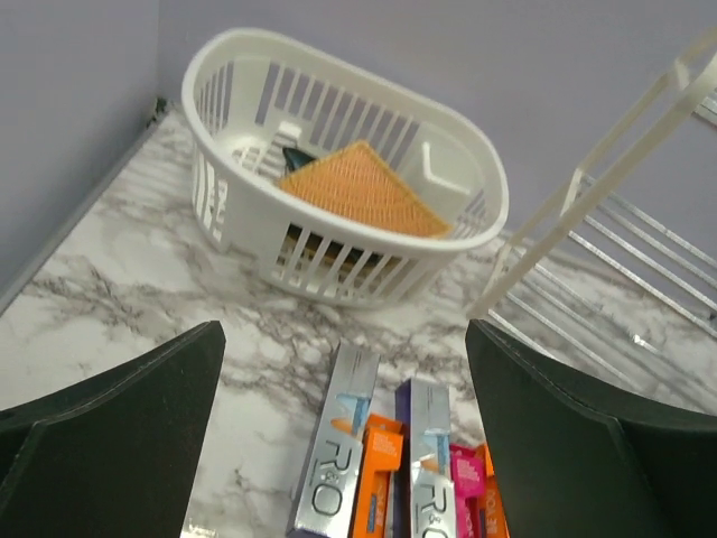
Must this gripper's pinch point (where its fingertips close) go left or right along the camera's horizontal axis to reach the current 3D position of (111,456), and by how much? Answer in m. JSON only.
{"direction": "left", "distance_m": 0.041}

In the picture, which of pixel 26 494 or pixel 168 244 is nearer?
pixel 26 494

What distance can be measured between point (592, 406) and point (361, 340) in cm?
46.6

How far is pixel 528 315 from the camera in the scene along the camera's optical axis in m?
0.685

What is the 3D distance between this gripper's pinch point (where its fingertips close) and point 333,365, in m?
0.320

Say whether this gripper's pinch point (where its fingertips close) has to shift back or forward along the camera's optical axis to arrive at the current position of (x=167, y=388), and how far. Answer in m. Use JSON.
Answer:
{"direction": "back", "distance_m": 0.044}

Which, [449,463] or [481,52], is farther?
[481,52]

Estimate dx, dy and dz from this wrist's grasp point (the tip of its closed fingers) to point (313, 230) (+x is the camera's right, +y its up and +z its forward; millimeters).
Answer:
(-41, 62, 280)

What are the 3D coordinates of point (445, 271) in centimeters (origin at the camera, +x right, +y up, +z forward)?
(12.9, 0.4, 67.5)

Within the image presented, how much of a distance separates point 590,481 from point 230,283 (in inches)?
19.20

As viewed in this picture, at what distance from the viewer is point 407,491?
40.9 centimetres

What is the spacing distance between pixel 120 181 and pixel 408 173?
0.404 meters

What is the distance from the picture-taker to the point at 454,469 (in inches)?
17.23

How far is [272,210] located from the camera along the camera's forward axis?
424 millimetres

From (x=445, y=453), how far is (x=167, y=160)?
0.512 m

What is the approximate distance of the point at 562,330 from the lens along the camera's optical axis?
69.7 cm

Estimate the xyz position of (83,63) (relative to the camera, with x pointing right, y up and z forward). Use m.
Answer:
(-0.298, 0.226, 0.465)

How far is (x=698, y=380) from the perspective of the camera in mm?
750

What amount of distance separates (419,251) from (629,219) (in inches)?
21.68

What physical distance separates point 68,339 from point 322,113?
45.0cm

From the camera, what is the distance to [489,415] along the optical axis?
0.401ft

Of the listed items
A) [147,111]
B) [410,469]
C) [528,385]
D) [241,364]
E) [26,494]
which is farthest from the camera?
[147,111]

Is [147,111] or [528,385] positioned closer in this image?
[528,385]

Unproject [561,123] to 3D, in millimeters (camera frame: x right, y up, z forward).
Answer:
(309, 232, 672)

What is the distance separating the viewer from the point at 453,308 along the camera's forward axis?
0.631 meters

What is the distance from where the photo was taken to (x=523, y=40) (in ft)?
1.955

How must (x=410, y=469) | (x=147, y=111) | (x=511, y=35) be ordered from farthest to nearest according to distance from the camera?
(x=147, y=111)
(x=511, y=35)
(x=410, y=469)
